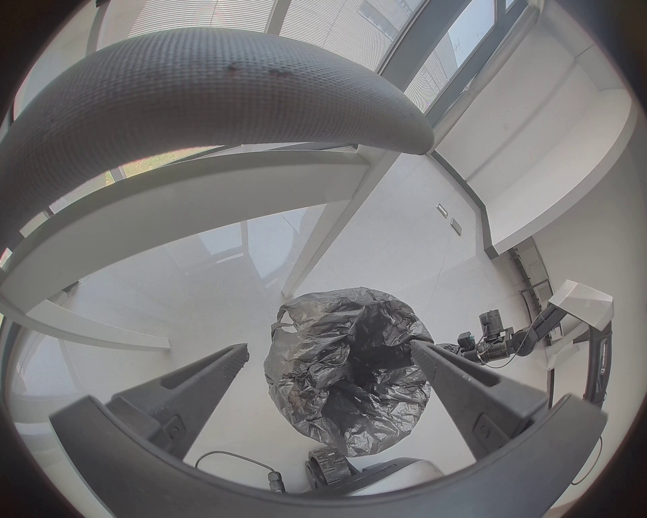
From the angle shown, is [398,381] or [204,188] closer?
[204,188]

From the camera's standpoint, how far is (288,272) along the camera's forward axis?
0.483 meters

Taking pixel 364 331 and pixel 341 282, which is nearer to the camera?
pixel 364 331

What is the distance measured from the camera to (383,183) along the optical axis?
953 mm

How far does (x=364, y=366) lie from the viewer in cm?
27.7

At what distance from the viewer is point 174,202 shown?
66 millimetres

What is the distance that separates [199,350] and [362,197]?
1.436ft

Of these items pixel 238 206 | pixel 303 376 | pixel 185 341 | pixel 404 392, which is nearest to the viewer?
pixel 238 206

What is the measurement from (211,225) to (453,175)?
113.13 inches

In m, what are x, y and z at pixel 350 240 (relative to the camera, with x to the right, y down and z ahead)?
(0.095, -0.070, 0.633)

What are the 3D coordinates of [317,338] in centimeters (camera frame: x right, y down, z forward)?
(-0.8, 9.2, 19.6)

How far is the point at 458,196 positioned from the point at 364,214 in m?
1.708

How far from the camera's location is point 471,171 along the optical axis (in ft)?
5.761

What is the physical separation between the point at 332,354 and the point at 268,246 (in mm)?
378

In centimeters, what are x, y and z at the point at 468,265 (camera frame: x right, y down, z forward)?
(96.2, 3.5, 95.4)

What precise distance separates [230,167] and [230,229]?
463 millimetres

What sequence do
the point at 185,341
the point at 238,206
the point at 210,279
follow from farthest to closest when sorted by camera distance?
the point at 210,279 > the point at 185,341 > the point at 238,206

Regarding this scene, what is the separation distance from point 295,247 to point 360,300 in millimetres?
338

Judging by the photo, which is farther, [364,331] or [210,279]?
[210,279]

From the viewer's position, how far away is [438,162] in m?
1.977

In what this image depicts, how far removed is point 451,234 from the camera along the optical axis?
103.2 centimetres

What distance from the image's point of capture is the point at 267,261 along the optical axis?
0.475 metres

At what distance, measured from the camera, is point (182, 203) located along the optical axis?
0.070m
